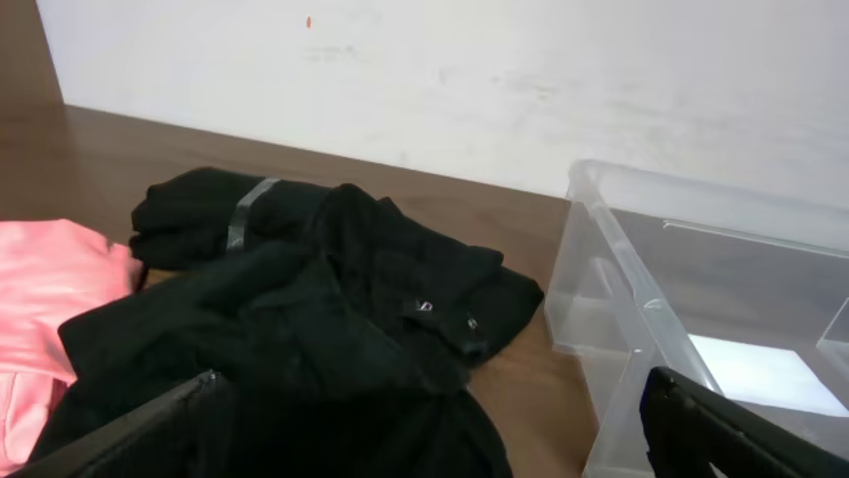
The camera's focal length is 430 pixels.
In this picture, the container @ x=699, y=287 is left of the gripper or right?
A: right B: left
A: right

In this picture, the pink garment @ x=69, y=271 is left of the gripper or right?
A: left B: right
A: left

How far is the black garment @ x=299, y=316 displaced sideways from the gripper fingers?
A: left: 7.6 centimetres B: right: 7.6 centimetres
A: left: 7.6 centimetres

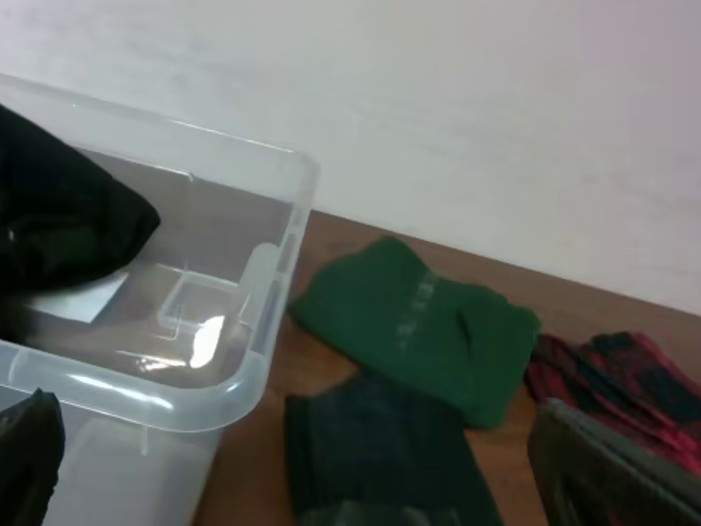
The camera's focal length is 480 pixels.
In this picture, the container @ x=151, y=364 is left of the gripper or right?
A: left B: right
A: left

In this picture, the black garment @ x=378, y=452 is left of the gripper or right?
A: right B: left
A: right

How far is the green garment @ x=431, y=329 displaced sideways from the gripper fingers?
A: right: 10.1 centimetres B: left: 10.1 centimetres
A: right: 10.1 centimetres

